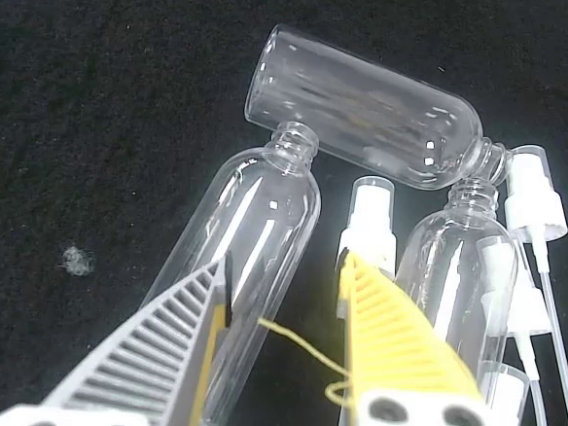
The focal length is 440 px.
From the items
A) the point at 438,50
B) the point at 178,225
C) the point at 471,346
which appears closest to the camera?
the point at 471,346

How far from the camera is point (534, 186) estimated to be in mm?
192

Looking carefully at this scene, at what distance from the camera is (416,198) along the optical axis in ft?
0.66

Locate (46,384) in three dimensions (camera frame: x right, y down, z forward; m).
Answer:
(-0.084, 0.060, 0.155)

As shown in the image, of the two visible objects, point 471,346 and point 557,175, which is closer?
point 471,346

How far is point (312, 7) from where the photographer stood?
0.23 m

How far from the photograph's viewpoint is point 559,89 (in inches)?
9.44

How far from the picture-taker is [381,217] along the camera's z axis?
0.571ft

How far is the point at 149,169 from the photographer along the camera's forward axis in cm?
18.7

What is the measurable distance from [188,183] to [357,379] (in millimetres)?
122

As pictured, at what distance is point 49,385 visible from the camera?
6.11 inches

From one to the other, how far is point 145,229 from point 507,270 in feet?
0.45

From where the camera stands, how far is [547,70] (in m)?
0.24

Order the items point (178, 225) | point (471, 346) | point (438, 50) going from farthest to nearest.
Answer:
1. point (438, 50)
2. point (178, 225)
3. point (471, 346)

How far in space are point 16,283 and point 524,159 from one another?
0.707 feet

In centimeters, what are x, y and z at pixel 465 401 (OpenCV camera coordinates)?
(3.1, 3.2, 7.7)

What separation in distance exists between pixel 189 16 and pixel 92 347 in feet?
0.52

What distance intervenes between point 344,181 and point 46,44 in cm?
14.9

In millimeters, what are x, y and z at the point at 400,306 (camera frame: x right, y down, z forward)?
(28, 23, 108)

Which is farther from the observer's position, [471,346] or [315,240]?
[315,240]

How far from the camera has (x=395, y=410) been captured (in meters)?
0.08

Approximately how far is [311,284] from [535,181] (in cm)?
10.7

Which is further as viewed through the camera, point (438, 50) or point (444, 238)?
point (438, 50)
